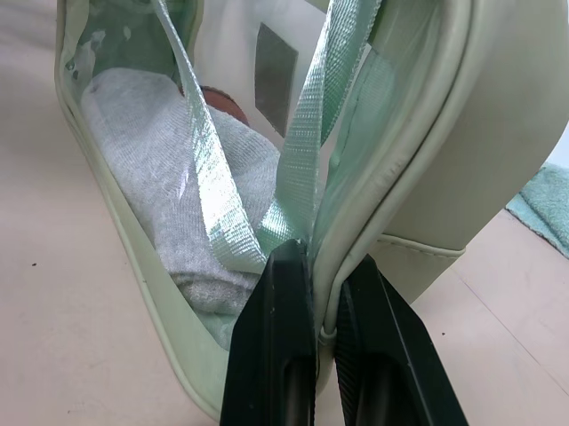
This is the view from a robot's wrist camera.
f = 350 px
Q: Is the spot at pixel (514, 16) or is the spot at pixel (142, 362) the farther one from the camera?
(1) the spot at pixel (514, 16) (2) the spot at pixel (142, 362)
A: 2
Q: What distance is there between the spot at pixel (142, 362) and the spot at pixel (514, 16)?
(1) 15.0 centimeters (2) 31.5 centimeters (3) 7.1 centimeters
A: 1
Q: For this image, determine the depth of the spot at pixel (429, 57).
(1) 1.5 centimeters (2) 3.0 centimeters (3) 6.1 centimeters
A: 3
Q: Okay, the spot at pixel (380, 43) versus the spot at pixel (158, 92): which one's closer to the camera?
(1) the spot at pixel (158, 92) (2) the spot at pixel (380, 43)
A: 2
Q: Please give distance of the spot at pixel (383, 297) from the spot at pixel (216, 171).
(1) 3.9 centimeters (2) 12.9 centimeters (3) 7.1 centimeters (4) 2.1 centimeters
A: 3
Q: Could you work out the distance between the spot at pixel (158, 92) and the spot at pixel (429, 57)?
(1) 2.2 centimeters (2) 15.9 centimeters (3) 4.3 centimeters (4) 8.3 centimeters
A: 2
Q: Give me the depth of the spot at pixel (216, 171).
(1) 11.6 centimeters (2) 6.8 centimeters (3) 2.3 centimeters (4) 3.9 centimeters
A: 1
